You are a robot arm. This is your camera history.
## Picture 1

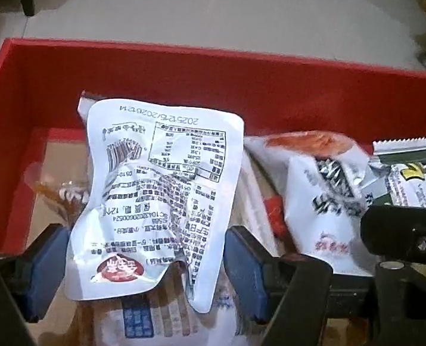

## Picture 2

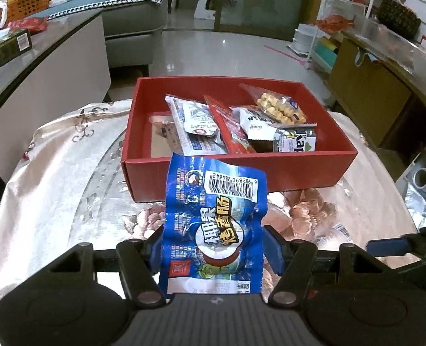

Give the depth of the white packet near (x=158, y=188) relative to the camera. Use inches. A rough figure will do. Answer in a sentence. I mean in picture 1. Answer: The camera is 6 inches from the white packet near (x=158, y=188).
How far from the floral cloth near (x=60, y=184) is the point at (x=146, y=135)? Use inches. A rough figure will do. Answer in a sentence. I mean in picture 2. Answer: I get 5 inches.
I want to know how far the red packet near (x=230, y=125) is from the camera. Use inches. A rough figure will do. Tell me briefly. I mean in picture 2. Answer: Depth: 11 inches.
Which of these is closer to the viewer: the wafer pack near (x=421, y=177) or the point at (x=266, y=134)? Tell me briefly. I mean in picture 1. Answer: The wafer pack near (x=421, y=177).
